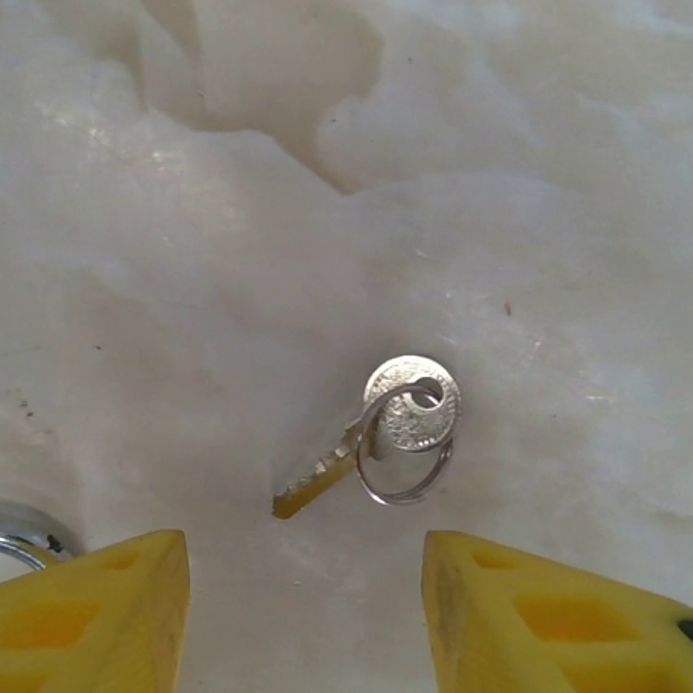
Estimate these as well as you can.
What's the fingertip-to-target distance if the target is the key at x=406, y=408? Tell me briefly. The fingertips are 31mm from the key at x=406, y=408.
